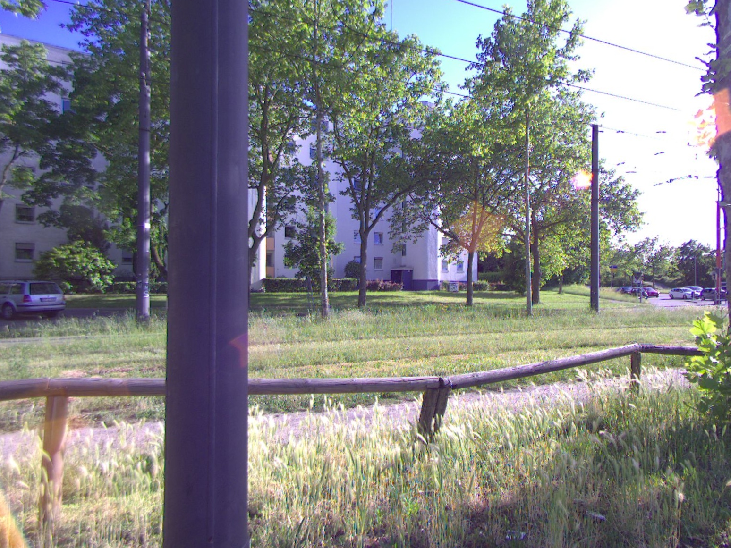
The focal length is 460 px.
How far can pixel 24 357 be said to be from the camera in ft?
26.7

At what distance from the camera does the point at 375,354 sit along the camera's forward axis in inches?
333

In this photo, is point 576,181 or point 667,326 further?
point 576,181

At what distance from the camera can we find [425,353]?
8847mm

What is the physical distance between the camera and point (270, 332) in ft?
37.4

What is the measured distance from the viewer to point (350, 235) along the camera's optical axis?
168 ft

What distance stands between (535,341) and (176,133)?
9606 millimetres

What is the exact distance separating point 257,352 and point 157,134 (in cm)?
651

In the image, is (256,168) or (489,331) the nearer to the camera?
(489,331)

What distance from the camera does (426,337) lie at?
32.4 ft

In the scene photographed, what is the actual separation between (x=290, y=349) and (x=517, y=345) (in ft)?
15.4

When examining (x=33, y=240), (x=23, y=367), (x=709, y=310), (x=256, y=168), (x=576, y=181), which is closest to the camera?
(x=709, y=310)

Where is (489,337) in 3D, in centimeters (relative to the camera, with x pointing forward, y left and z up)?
(1050, -285, -140)

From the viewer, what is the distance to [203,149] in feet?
6.21

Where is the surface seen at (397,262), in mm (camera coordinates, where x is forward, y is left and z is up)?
(54512, -3821, 1233)

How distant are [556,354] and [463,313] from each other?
354 inches

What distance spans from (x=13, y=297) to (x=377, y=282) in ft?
105

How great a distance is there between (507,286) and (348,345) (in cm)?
5164

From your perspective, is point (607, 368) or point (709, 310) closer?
point (709, 310)

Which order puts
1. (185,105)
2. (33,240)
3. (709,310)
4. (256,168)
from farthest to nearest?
(33,240)
(256,168)
(709,310)
(185,105)

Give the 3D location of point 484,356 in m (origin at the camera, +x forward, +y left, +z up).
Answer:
(8.31, -2.16, -1.43)

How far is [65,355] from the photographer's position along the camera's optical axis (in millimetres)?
8511

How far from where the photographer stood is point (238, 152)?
6.63 ft
